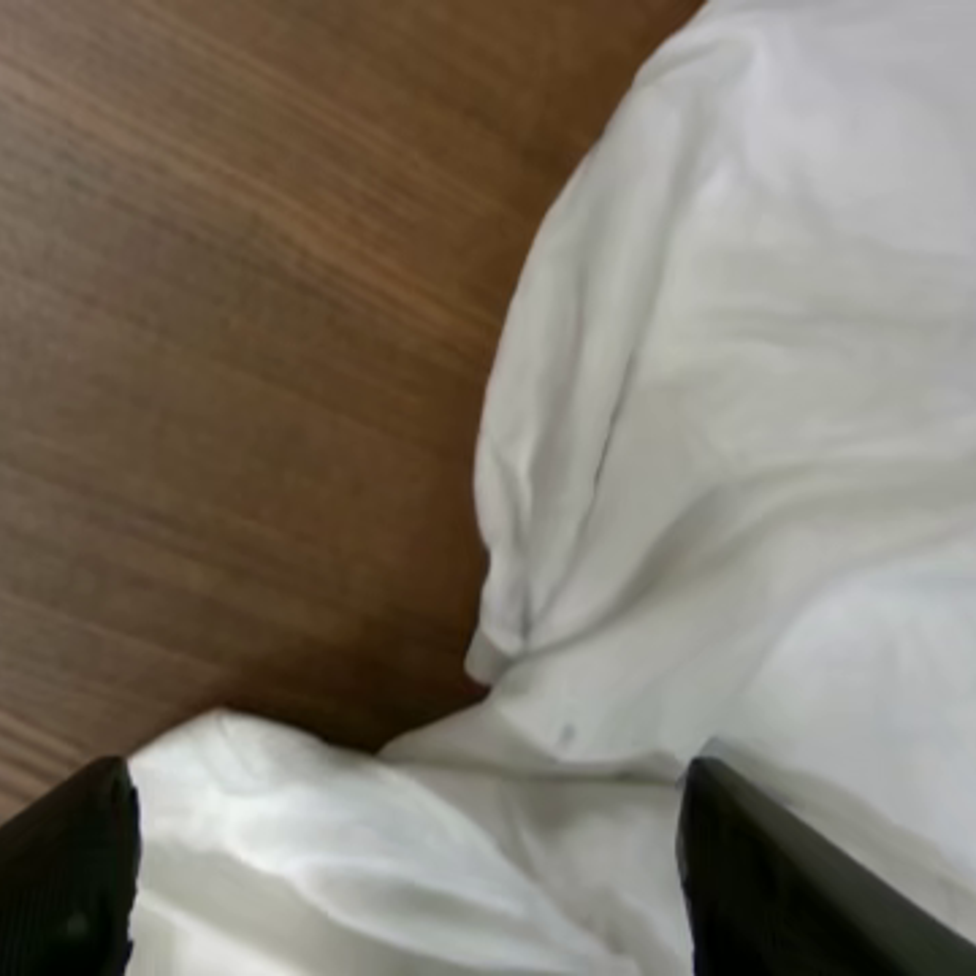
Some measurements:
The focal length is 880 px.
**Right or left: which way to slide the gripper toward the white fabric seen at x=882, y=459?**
Right

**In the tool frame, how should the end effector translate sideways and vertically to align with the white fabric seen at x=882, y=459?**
4.8 in right, 0.8 in down

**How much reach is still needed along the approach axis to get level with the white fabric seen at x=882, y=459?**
Around 5.4 in

